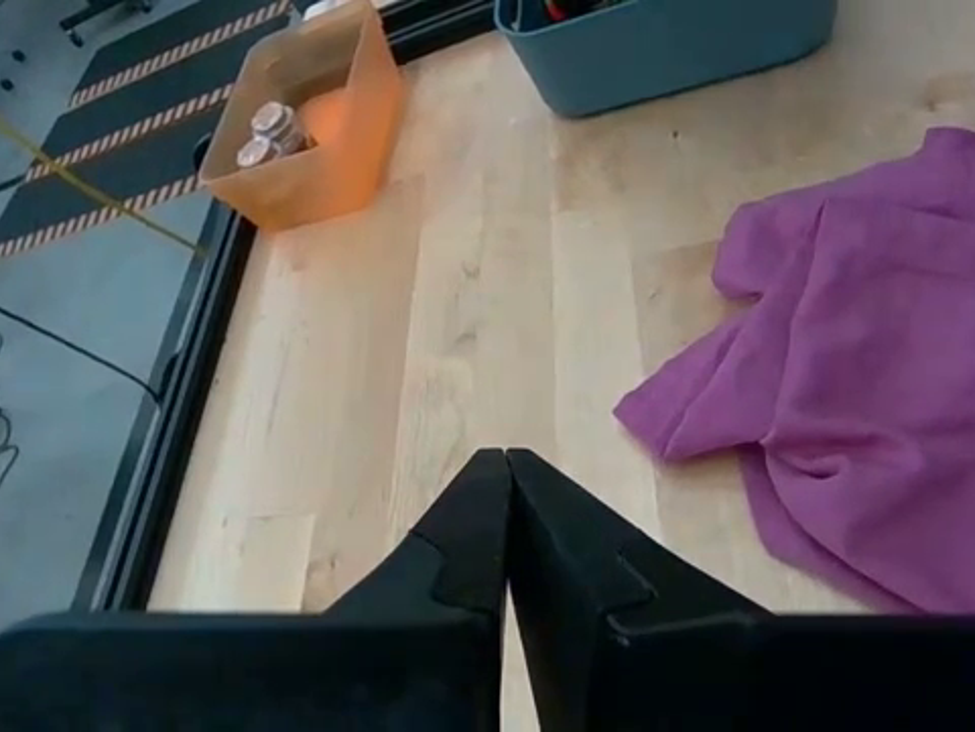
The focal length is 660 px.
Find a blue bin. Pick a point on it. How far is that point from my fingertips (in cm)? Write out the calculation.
Where the fingertips would meet: pixel (505, 487), depth: about 11.0 cm
Blue bin: pixel (644, 49), depth: about 39.6 cm
Ahead = object depth - fingertip depth = 39.6 - 11.0 = 28.6 cm
Right of the fingertips: about 11.1 cm
Down from the fingertips: about -21.4 cm
Total distance = sqrt(ahead^2 + right^2 + down^2) = sqrt(28.6^2 + 11.1^2 + (-21.4)^2) = 37.4 cm
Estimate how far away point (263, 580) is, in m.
0.37
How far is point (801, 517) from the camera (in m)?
0.25
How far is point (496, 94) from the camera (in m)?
0.51
